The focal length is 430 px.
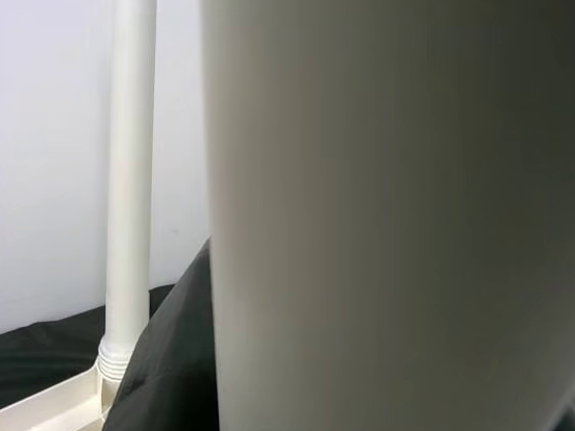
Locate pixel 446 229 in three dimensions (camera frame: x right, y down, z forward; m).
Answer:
(0.019, 0.002, 0.052)

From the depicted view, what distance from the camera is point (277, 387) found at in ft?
0.205

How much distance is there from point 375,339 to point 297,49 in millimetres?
38

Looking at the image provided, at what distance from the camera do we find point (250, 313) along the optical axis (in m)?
0.062

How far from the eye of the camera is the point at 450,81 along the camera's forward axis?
1.84 inches

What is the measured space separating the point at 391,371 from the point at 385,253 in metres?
0.017

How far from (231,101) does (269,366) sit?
38 mm

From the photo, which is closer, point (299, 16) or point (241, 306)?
point (299, 16)

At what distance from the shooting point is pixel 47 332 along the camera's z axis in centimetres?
46.6

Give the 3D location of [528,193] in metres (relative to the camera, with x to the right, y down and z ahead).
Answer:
(0.029, -0.003, 0.050)

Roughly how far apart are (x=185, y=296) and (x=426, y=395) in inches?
1.58

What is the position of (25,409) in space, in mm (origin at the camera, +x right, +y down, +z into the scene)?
(-223, 166, 363)

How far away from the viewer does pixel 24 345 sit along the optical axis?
45.0cm

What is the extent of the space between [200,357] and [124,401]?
0.53 inches

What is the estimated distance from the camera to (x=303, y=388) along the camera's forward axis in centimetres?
6.1

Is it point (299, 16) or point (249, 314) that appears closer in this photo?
point (299, 16)

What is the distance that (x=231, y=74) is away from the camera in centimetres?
5.2

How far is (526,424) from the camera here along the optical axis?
63 millimetres

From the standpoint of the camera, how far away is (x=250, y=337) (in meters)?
0.063
